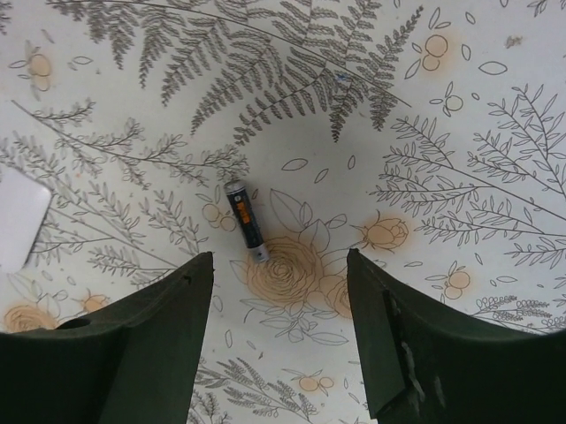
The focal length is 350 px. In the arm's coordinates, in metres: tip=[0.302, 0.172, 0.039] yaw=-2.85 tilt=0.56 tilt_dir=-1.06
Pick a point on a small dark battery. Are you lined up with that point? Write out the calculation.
Small dark battery: at (234, 189)
Spot straight below the gripper: (288, 235)
Offset right in the image ~ -0.025 m
Offset up in the image ~ 0.025 m
Image right, in the arm's axes = (cos(yaw), sin(yaw)) = (cos(-2.85), sin(-2.85)) = (-0.958, -0.287)
Image up, in the arm's axes = (-sin(yaw), cos(yaw)) = (0.287, -0.958)
Move = offset right * image right + offset up * image up = -0.025 * (-0.958, -0.287) + 0.025 * (0.287, -0.958) = (0.031, -0.017) m
New position = tip + move = (0.302, 0.172) + (0.031, -0.017) = (0.333, 0.155) m
Length of the move = sqrt(0.031**2 + (-0.017)**2) = 0.035 m
Lined up (within 0.02 m)? 0.035 >= 0.02, so no
